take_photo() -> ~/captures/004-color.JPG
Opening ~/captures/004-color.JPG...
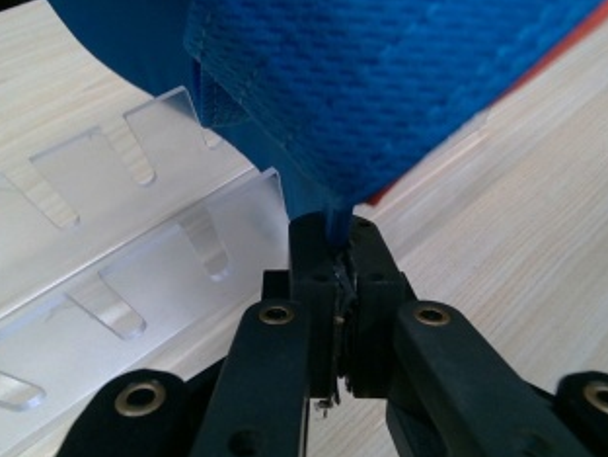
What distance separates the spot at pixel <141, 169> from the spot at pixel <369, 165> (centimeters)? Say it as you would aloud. fifteen centimetres
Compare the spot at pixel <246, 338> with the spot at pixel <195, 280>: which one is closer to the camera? the spot at pixel <246, 338>
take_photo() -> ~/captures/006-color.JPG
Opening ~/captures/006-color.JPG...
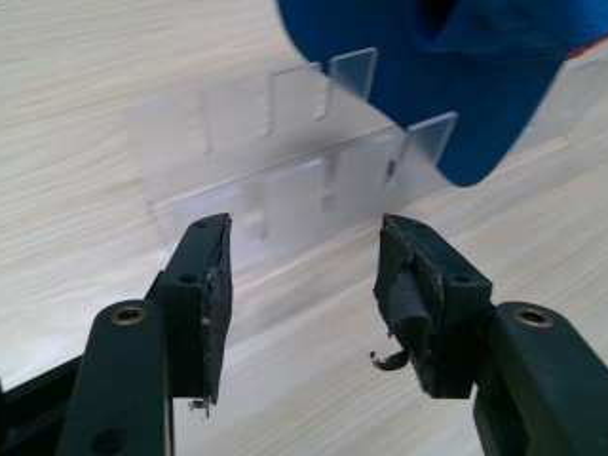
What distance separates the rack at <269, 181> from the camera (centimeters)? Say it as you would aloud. sixteen centimetres
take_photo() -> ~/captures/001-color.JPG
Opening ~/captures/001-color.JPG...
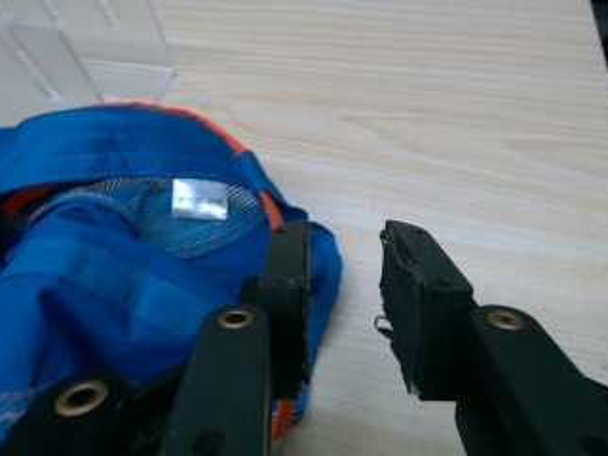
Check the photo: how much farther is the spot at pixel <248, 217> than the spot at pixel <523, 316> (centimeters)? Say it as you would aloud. twelve centimetres
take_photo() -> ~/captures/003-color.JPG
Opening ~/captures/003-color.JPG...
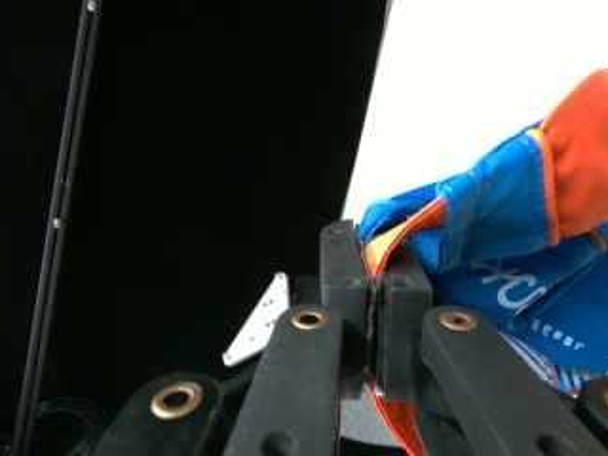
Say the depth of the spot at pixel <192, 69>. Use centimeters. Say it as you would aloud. one hundred thirteen centimetres
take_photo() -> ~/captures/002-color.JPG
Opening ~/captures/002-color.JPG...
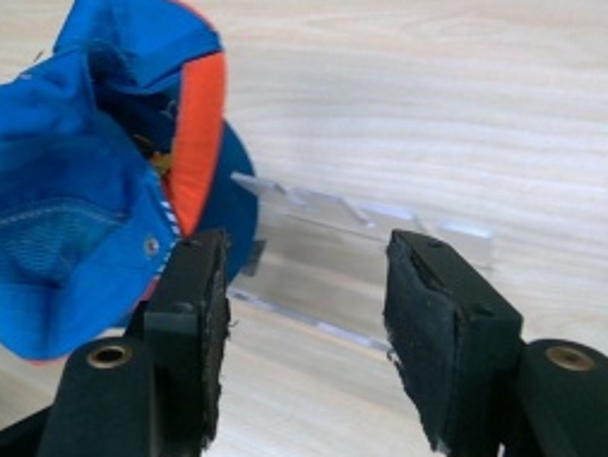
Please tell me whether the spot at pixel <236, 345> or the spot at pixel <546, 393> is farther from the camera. the spot at pixel <236, 345>
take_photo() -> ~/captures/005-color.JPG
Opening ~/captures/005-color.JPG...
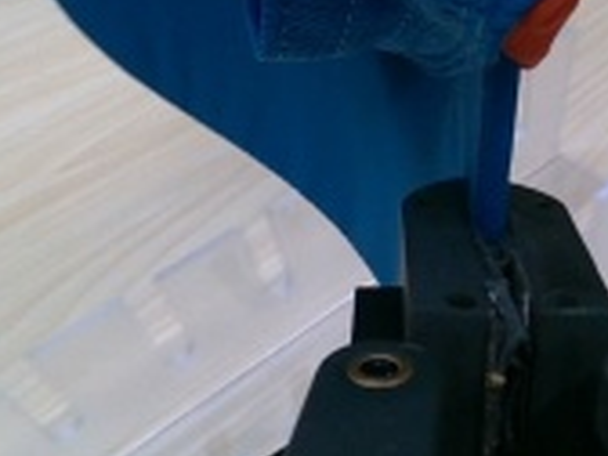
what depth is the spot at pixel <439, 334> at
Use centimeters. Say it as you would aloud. eight centimetres
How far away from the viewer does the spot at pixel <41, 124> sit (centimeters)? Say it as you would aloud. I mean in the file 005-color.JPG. thirty-nine centimetres
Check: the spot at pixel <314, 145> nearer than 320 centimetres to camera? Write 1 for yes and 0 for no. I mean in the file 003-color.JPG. 1
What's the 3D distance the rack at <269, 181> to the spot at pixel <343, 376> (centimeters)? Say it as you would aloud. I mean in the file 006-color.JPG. ten centimetres
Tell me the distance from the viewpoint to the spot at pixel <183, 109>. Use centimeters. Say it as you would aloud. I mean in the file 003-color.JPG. one hundred fourteen centimetres
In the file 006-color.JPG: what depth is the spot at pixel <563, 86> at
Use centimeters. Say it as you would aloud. twenty-five centimetres
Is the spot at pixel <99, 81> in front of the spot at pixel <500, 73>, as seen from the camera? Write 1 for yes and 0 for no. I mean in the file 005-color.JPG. 0
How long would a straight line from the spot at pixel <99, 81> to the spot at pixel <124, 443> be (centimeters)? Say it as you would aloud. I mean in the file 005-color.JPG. twenty-one centimetres
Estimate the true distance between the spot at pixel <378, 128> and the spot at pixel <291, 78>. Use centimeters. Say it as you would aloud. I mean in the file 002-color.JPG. eight centimetres
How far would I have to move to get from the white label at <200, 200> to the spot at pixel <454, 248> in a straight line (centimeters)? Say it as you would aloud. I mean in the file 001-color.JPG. twelve centimetres
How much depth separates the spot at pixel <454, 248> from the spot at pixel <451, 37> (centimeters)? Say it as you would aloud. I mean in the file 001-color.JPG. eight centimetres
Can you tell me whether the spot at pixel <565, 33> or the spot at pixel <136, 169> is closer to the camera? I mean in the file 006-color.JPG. the spot at pixel <565, 33>
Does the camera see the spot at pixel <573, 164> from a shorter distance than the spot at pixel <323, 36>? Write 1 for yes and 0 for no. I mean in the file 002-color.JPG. 1
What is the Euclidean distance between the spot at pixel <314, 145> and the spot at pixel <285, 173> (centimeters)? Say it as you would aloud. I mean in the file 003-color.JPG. thirteen centimetres
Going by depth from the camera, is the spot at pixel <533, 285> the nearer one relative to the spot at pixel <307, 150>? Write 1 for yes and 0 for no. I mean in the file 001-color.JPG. 1
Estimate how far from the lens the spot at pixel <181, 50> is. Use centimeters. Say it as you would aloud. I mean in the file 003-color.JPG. one hundred eleven centimetres
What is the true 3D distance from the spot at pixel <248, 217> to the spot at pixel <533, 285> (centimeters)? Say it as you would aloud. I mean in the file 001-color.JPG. thirteen centimetres
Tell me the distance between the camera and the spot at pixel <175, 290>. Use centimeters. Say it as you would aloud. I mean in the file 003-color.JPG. one hundred twenty-nine centimetres
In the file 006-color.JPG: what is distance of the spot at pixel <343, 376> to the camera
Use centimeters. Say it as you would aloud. nineteen centimetres
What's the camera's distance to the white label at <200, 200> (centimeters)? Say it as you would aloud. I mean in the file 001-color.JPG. nineteen centimetres
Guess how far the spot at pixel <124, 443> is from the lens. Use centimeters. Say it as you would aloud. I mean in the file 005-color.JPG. twenty-six centimetres
